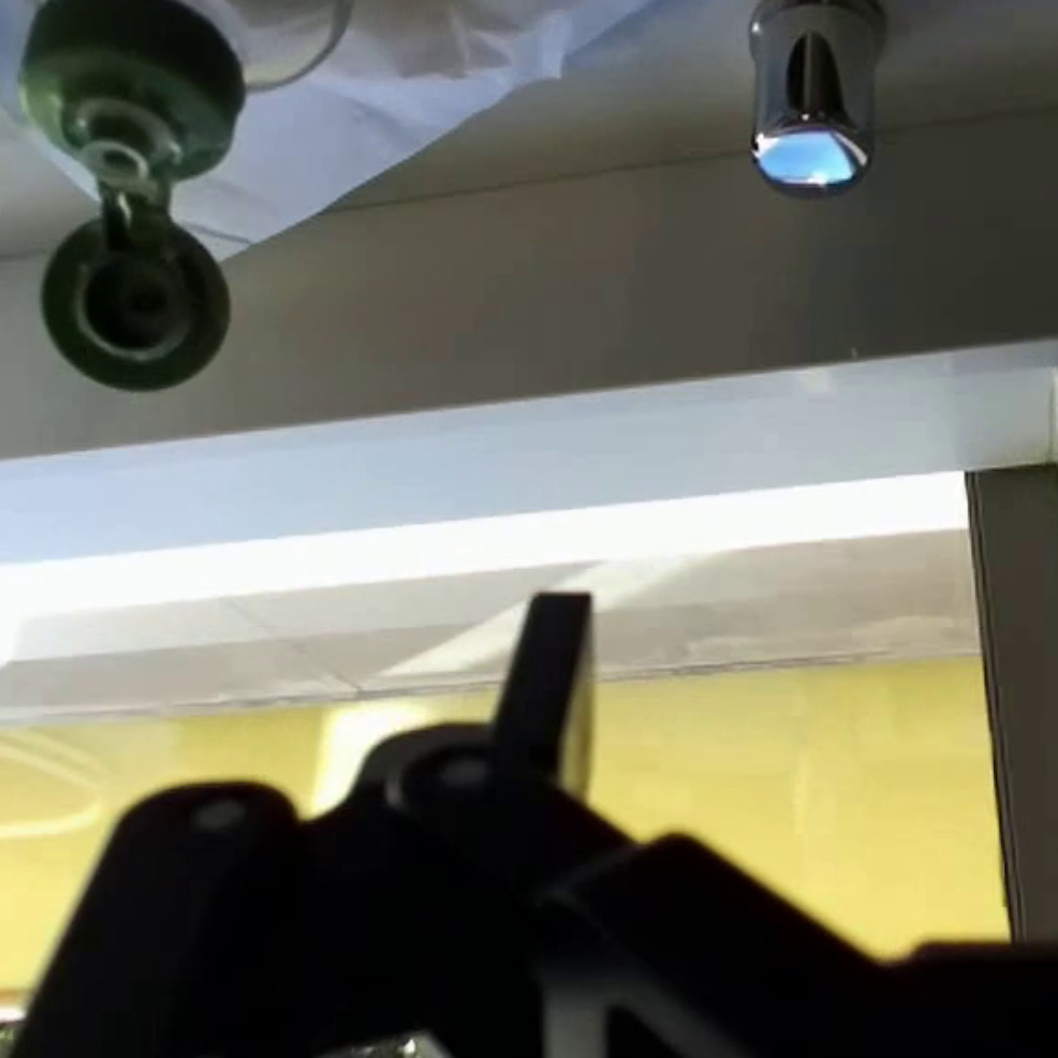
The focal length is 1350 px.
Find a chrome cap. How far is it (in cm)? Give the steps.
Pixel: (817, 91)
Edge pixels: (755, 85), (874, 85)
Apparent size = 874 - 755 = 119 px
Actual size ≈ 4.0 cm
Distance = focal length · actual size / apparent size = 1350 · 4.0 / 119 = 45.4 cm
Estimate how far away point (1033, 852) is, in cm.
49.9
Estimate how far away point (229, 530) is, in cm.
60.1
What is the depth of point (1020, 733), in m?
0.522
